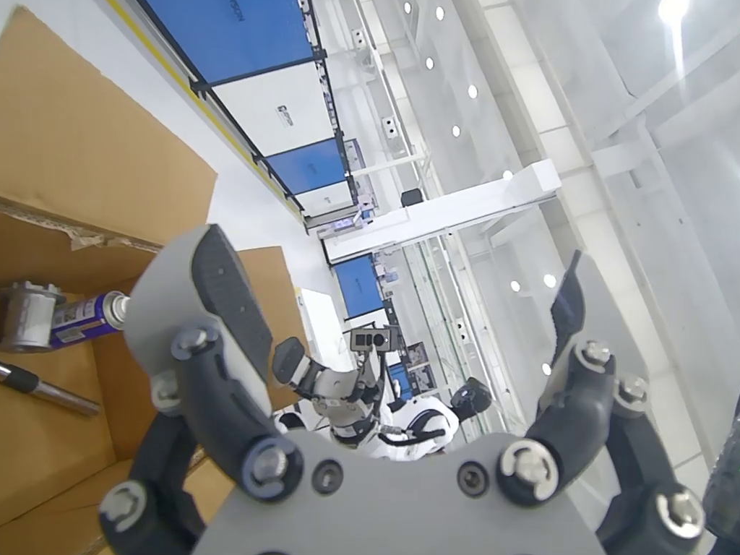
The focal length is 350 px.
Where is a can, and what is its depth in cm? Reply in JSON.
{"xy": [83, 321], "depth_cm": 34.1}
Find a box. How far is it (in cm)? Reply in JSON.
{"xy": [61, 183], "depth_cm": 24.7}
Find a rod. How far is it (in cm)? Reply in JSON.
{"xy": [32, 381], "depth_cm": 31.4}
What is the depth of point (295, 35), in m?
2.517
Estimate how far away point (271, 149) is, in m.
3.804
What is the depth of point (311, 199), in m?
5.360
